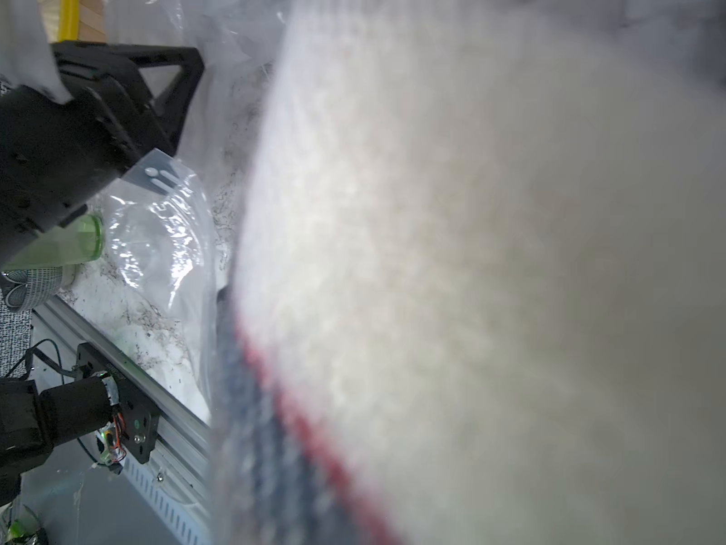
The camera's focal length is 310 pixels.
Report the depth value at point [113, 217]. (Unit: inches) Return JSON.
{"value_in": 7.7}
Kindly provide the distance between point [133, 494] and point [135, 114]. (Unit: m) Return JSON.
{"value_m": 0.447}
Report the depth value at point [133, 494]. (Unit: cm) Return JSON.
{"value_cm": 39.8}
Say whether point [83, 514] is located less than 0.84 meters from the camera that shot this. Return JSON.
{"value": true}
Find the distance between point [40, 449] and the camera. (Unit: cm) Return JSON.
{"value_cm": 33.7}
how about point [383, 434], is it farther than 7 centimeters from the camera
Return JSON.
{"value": true}
